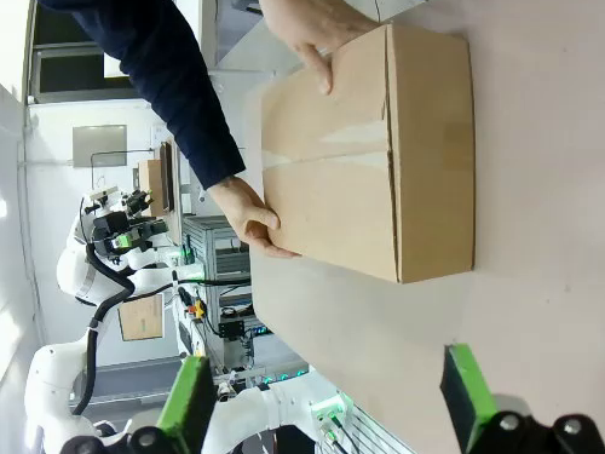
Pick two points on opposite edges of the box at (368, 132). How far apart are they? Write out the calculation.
True size: about 23.5 cm
Edge pixels: (368, 33), (368, 274)
Size in the image = 274 - 33 = 241 px
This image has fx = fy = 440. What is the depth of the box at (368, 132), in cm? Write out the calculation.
Depth = focal length * true size / size in the image = 440 * 23.5 / 241 = 42.9 cm
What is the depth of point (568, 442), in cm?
9.1
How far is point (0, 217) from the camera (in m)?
3.77
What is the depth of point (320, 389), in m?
1.00
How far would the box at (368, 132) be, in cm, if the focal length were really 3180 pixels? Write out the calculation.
Depth = focal length * true size / size in the image = 3180 * 23.5 / 241 = 310.1 cm
